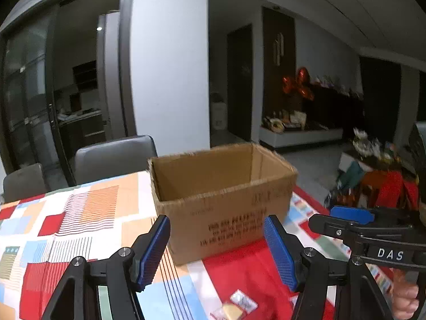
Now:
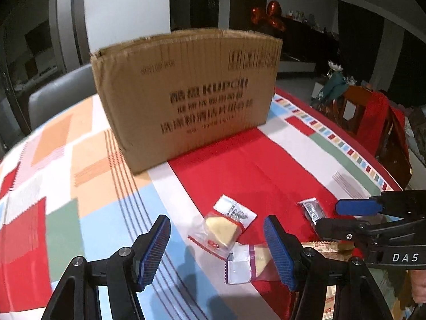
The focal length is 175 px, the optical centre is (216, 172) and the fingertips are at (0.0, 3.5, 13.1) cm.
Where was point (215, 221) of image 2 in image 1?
[229, 306]
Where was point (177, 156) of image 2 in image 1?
[209, 256]
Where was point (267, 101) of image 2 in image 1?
[283, 215]
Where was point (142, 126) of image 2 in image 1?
[187, 242]
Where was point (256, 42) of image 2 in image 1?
[275, 182]
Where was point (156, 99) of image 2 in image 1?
[199, 228]
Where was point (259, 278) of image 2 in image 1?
out of view
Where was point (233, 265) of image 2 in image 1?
out of view
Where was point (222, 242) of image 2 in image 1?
out of view
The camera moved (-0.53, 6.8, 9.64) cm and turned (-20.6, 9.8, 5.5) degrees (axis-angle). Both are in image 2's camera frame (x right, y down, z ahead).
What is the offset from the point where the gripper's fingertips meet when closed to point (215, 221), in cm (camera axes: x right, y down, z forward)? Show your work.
Same point in image 1: (229, 306)
Lens distortion: too large to triangulate
Depth ~ 16.4 cm
Right of the camera = (x - centre x) * depth / focal length = (215 - 216) * 16.4 / 175 = -0.1 cm
Down from the camera = (y - centre y) * depth / focal length = (221 - 172) * 16.4 / 175 = 4.6 cm
Offset = (right, down, depth) - fingertips = (-0.1, 4.6, 16.4) - (0.0, 3.5, 13.1) = (-0.1, 1.1, 3.3) cm
Between the fingers? no
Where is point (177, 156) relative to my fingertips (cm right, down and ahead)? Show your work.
Same point in image 1: (209, 256)
Lens distortion: too large to triangulate
Depth ~ 23.3 cm
Right of the camera ~ -5.4 cm
Down from the camera ~ -2.3 cm
Offset = (right, down, depth) - fingertips = (-5.4, -2.3, 23.3) - (0.0, 3.5, 13.1) = (-5.4, -5.8, 10.2) cm
Between the fingers? no
